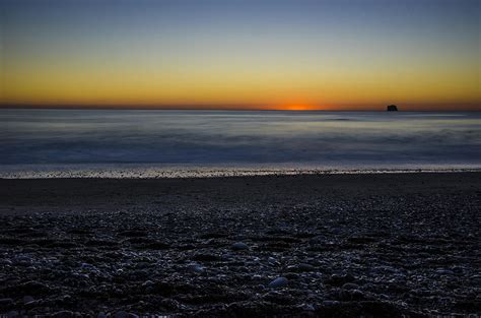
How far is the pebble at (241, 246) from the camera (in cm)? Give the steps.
Endpoints: (232, 246), (248, 246)
Physical span ≈ 24.3 cm
Span in the image = 248 - 232 = 16 px
Focal length ≈ 430 px
Distance from the camera = focal length × physical span / span in the image = 430 × 24.3 / 16 = 653.1 cm
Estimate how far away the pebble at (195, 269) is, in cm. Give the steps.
Endpoints: (187, 267), (204, 269)
Physical span ≈ 21.0 cm
Span in the image = √((204 - 187)² + (269 - 267)²) = 17 px
Distance from the camera = focal length × physical span / span in the image = 430 × 21.0 / 17 = 531.2 cm
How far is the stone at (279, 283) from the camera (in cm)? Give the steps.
Endpoints: (268, 284), (287, 281)
Physical span ≈ 21.7 cm
Span in the image = √((287 - 268)² + (284 - 281)²) = 19 px
Distance from the camera = focal length × physical span / span in the image = 430 × 21.7 / 19 = 491.1 cm
